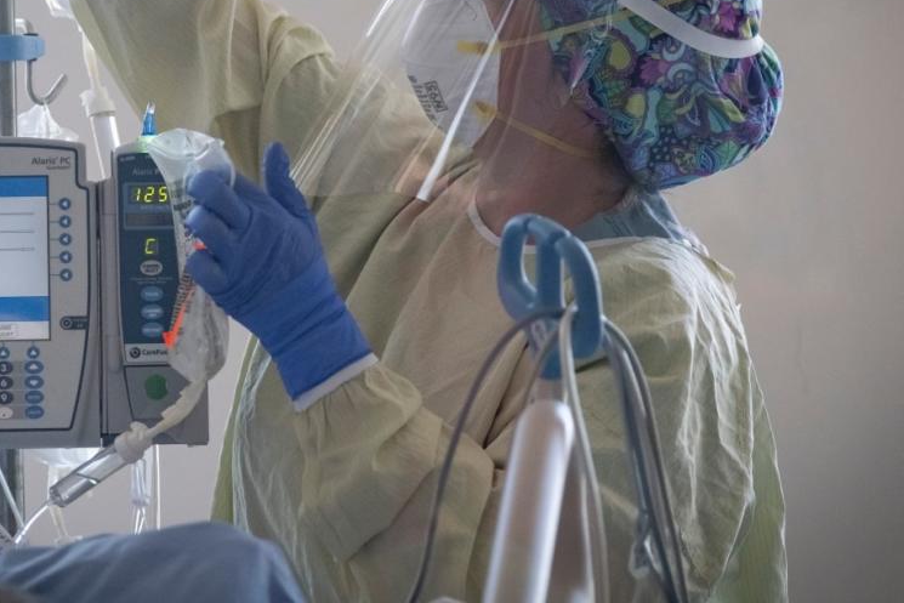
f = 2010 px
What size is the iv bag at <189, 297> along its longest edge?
0.17 m.

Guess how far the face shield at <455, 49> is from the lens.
1.35 m.

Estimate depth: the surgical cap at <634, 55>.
1.36 m.

